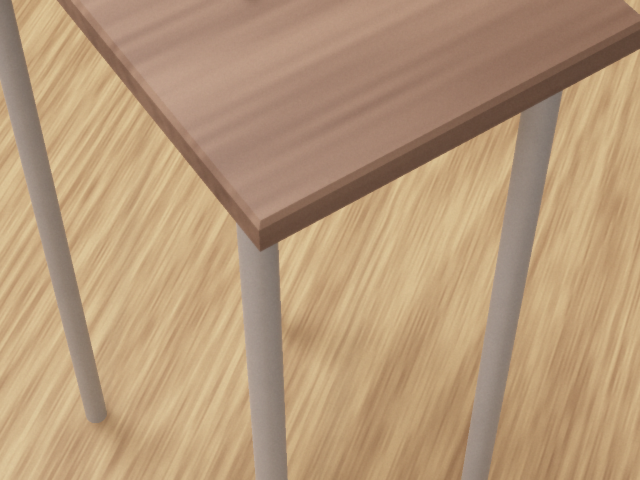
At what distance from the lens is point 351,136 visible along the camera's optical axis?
257mm

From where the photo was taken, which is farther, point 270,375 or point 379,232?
point 379,232

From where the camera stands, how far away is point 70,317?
18.83 inches

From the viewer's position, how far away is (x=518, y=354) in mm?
551

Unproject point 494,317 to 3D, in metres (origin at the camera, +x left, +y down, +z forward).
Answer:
(-0.043, 0.019, 0.364)

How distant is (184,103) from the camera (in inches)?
10.30

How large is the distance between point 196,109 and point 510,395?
1.001 feet

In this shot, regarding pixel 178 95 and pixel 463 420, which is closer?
pixel 178 95

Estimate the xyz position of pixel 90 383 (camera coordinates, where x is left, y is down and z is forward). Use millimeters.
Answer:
(80, 50, 512)

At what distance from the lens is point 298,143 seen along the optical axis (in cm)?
25.6

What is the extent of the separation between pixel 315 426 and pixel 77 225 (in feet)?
0.436

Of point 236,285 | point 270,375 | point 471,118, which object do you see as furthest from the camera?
point 236,285

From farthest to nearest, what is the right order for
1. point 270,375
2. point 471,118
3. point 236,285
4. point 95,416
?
point 236,285, point 95,416, point 270,375, point 471,118

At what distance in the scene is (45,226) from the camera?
439 mm

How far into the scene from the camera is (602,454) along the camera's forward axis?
52.5cm

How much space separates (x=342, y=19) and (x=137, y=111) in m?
0.360

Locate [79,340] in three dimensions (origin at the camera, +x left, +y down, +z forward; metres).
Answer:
(0.080, 0.034, 0.490)

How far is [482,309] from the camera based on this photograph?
1.848 ft

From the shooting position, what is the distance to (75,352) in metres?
0.495

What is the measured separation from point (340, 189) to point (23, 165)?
0.619ft

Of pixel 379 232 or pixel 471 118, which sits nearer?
pixel 471 118

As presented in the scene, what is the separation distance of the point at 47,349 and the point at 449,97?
1.061 feet

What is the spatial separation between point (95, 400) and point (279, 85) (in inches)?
11.04
